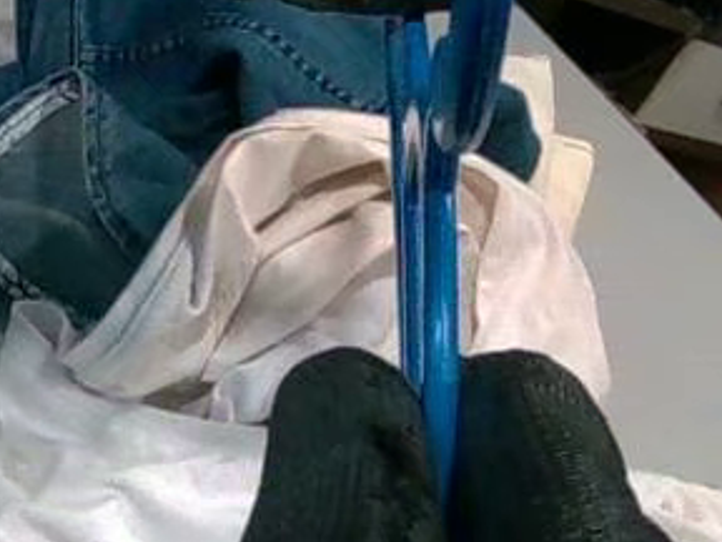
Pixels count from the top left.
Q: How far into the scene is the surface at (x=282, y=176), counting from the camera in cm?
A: around 37.2 centimetres
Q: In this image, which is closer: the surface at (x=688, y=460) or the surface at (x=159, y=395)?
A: the surface at (x=159, y=395)
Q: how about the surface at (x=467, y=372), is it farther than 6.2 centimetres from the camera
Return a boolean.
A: true
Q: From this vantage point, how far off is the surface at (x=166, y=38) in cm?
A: around 45.3 centimetres
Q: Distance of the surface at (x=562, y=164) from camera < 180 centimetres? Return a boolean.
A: true
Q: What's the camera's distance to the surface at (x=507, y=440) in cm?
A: around 7.6 centimetres
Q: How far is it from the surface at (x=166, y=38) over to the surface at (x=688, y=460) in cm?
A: around 34.5 centimetres
